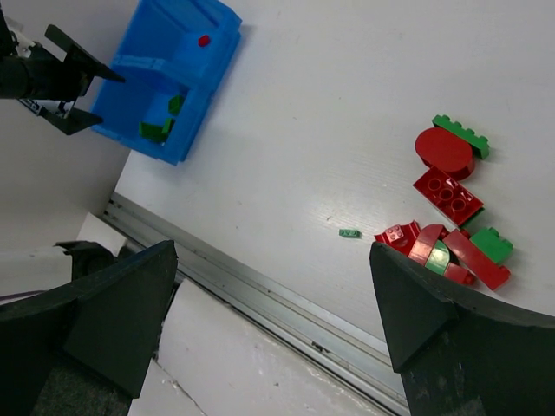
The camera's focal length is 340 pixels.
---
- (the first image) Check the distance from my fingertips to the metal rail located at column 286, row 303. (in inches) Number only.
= 13.2
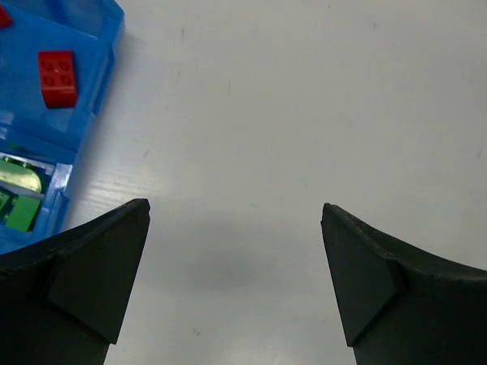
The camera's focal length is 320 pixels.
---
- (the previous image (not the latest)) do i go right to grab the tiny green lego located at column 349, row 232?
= yep
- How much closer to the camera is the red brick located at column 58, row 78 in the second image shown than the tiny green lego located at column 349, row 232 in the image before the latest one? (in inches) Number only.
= 4.0
